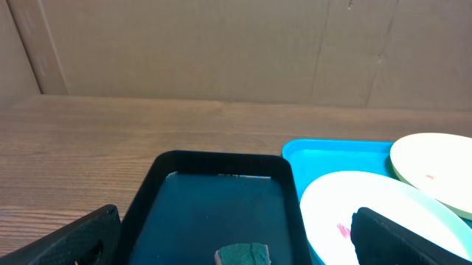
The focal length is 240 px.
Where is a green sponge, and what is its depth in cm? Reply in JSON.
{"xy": [238, 254], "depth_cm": 22.7}
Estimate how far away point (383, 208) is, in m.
0.31
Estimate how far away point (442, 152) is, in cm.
39.8
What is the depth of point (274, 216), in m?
0.30
